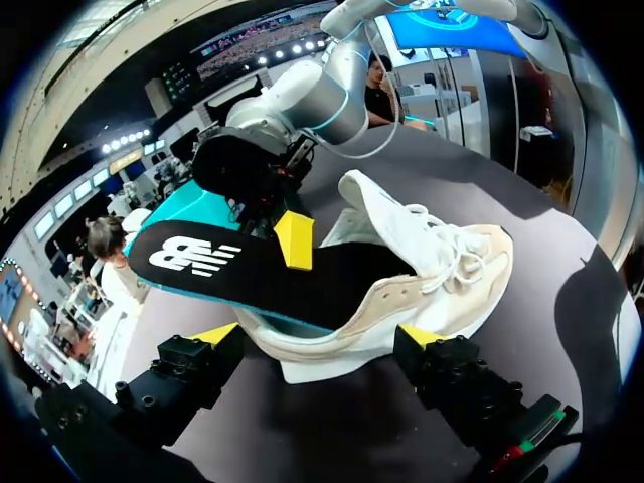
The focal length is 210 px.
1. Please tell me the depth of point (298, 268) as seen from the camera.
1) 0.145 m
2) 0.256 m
1
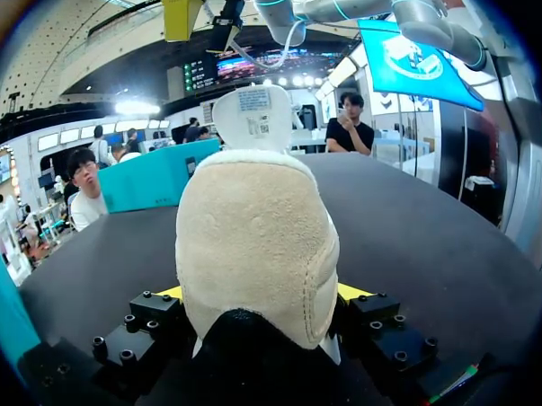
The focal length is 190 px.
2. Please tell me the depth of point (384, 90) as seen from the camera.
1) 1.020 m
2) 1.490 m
1
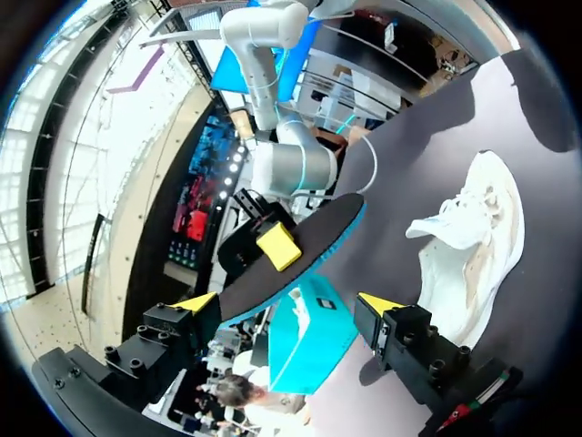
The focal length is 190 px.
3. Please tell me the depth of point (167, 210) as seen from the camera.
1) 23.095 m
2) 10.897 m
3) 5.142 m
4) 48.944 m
3
